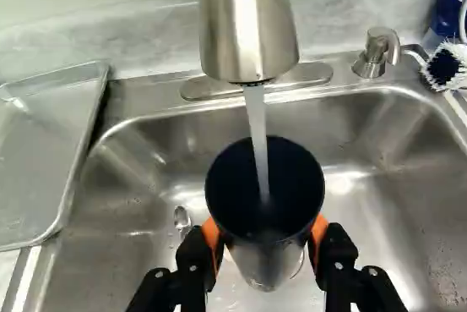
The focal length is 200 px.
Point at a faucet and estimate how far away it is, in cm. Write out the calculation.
Position in the image: (247, 27)
Edge pixels: (200, 26), (294, 26)
Size in pixels = 294 - 200 = 94 px
True size ≈ 4.6 cm
Depth = focal length * true size / size in pixels = 200 * 4.6 / 94 = 9.8 cm
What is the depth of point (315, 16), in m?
0.338
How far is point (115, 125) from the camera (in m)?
0.320
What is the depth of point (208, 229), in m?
0.153
